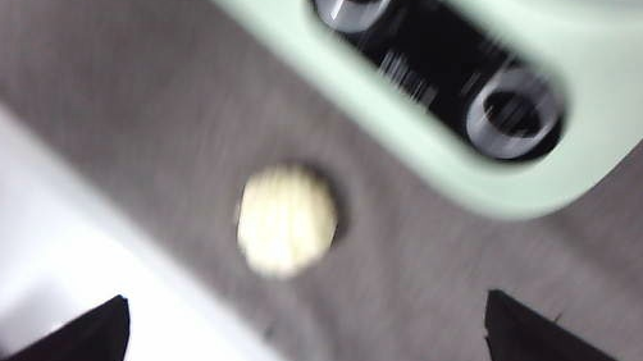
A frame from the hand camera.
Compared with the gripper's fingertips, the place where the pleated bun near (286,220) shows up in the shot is higher.
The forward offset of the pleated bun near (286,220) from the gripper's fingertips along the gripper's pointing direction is 7 in.
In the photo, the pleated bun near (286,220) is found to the left of the gripper.
